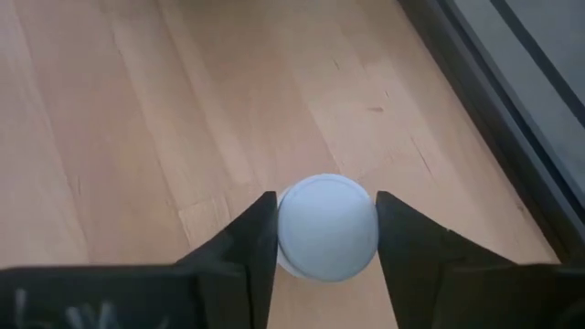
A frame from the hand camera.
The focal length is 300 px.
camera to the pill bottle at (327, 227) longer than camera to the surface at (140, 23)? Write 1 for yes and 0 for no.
0
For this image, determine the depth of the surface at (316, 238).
Roughly 92 millimeters
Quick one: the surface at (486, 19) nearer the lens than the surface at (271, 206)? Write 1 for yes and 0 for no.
0
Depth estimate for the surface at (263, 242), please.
Roughly 77 millimeters
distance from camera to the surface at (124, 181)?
Roughly 154 millimeters
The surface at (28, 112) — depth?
Roughly 156 millimeters
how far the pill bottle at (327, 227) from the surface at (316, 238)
Roughly 5 millimeters
